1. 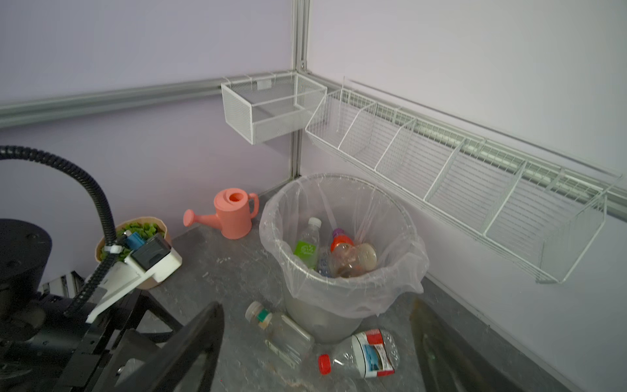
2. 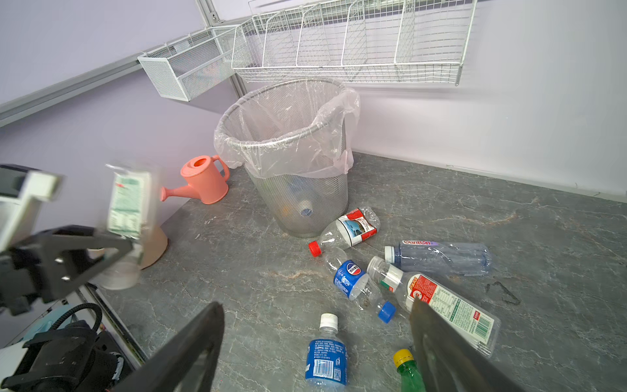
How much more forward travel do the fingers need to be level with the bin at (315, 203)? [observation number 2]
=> 349 mm.
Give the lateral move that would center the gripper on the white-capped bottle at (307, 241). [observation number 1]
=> 17 mm left.
